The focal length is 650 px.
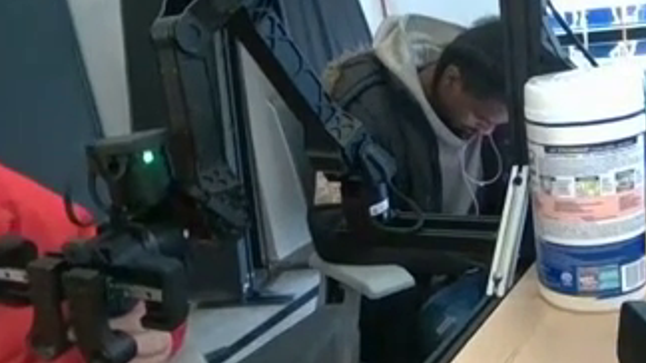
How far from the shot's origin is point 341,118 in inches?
32.28

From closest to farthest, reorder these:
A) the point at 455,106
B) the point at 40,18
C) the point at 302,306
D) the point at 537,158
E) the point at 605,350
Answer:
the point at 605,350 → the point at 537,158 → the point at 455,106 → the point at 40,18 → the point at 302,306

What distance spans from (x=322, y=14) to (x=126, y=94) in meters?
0.891

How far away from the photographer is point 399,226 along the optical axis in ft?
2.792

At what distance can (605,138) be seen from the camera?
51.5 centimetres

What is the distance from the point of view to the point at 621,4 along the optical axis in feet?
10.410

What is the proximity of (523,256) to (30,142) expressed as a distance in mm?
1700

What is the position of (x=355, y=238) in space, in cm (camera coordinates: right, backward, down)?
(4.7, -87.7, 7.7)

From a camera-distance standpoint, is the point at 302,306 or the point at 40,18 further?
the point at 302,306

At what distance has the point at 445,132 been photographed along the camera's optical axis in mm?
1187

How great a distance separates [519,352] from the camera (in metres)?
0.523

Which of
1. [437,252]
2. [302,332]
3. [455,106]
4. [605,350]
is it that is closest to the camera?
[302,332]

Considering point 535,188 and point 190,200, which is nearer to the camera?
point 190,200

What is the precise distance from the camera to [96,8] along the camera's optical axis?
2799mm

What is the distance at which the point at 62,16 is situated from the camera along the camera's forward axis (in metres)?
2.133

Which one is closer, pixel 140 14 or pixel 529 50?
pixel 529 50

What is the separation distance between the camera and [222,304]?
9.431 ft

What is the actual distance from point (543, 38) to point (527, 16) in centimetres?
2.7

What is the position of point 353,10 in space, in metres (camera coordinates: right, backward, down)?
(0.165, -3.232, -0.834)

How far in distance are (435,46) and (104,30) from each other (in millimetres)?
1951

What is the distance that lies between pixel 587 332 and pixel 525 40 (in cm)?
29.7

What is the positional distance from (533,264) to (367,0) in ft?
9.952

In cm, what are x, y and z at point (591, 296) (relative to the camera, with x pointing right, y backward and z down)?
(24.3, -55.1, 10.4)
